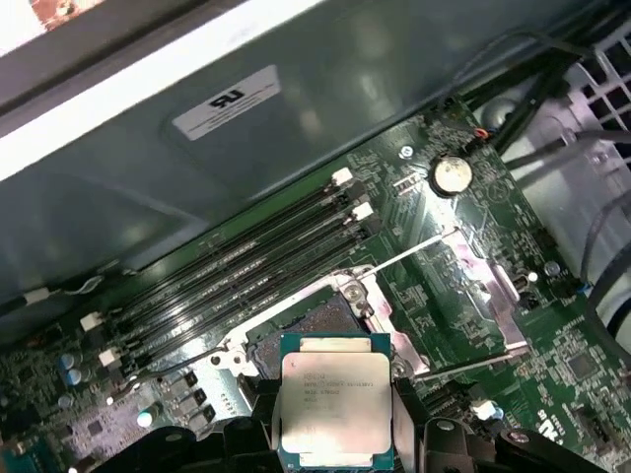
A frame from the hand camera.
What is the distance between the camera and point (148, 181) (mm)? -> 125 mm
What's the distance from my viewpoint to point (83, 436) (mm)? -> 208 mm
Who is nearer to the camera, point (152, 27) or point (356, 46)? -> point (152, 27)
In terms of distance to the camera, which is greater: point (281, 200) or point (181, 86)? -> point (281, 200)
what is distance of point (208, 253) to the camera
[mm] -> 211 mm
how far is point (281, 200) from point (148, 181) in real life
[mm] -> 96 mm
